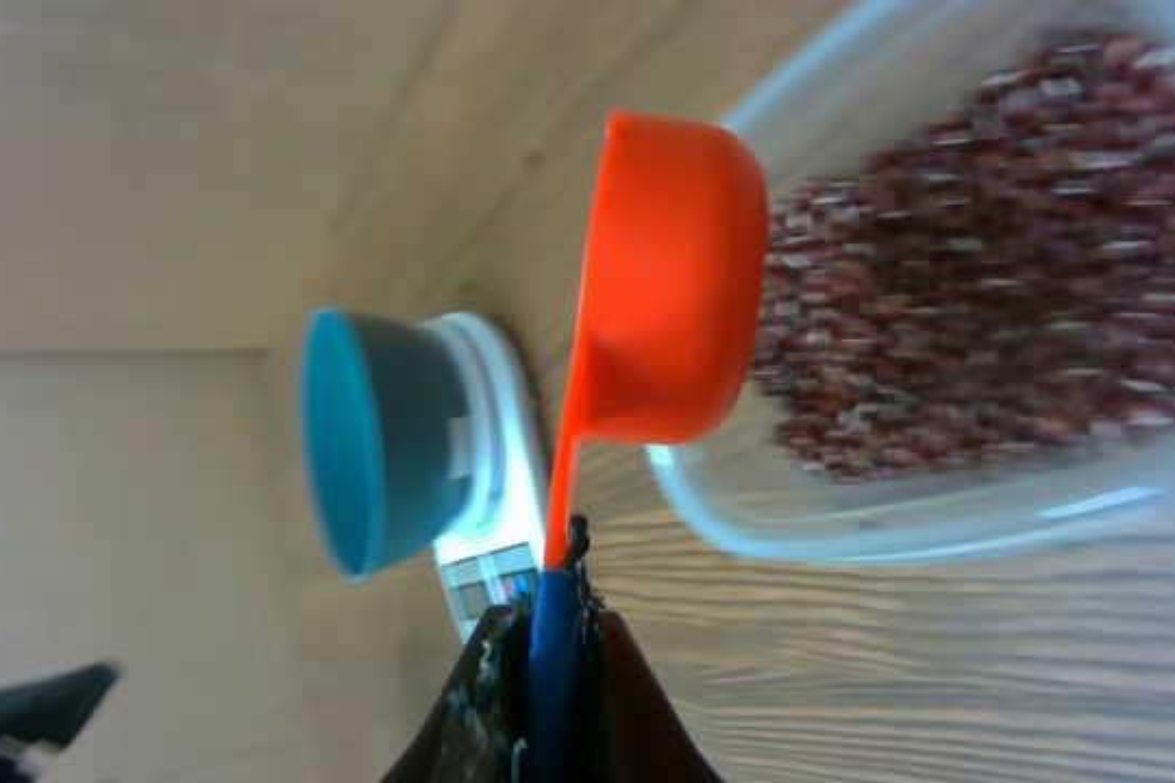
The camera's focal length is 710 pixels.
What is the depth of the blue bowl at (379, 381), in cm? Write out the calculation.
Physical span ~ 13.9 cm
Edge pixels: (382, 319), (389, 564)
Apparent span = sqrt((389 - 382)**2 + (564 - 319)**2) = 245 px
Distance from the camera = focal length * physical span / apparent span = 710 * 13.9 / 245 = 40.3 cm
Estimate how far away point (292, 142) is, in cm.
61.8
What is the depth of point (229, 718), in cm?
103.4
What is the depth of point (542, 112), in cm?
40.0
